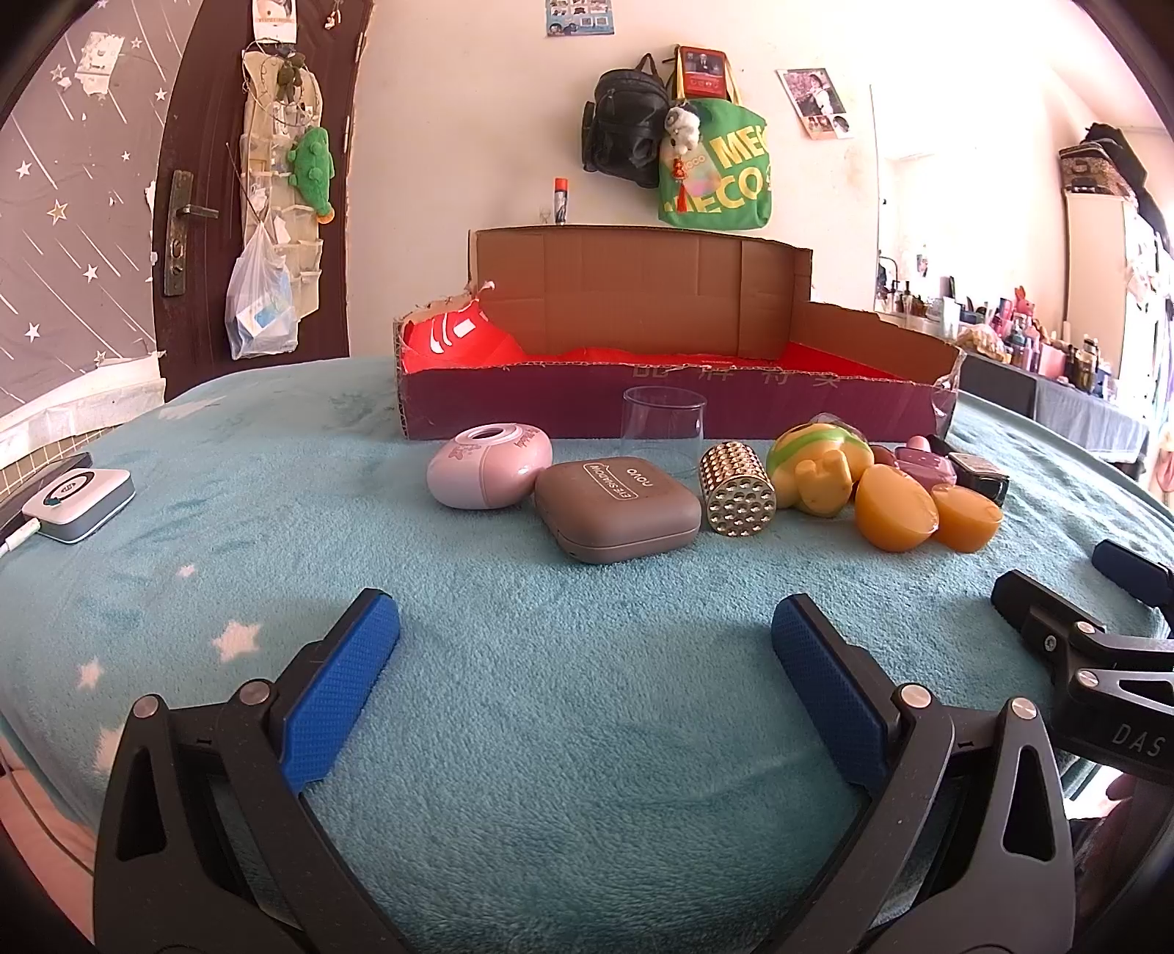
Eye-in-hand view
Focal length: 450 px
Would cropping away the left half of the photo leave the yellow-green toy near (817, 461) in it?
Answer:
Yes
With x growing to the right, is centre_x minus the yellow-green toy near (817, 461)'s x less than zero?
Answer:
Yes
